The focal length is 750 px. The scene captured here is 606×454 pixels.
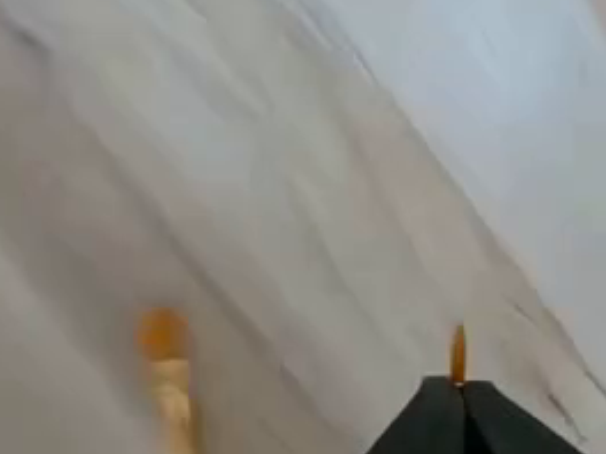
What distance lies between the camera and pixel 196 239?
16.4cm

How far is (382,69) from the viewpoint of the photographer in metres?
0.16

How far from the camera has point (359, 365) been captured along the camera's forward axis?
0.16 meters

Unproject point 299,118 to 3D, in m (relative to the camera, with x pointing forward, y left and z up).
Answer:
(0.160, 0.000, 0.023)

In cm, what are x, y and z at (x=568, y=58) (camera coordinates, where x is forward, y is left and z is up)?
(15.4, -5.6, 3.5)

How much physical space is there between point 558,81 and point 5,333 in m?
0.13

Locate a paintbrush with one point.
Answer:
(457, 354)

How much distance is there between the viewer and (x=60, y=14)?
164 millimetres

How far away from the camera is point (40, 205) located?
167mm

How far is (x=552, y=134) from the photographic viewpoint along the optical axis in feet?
0.51

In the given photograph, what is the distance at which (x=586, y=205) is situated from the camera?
0.16 metres

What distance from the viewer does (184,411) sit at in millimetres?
167

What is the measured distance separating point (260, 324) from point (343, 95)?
0.171ft

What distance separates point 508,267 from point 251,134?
6.2 cm
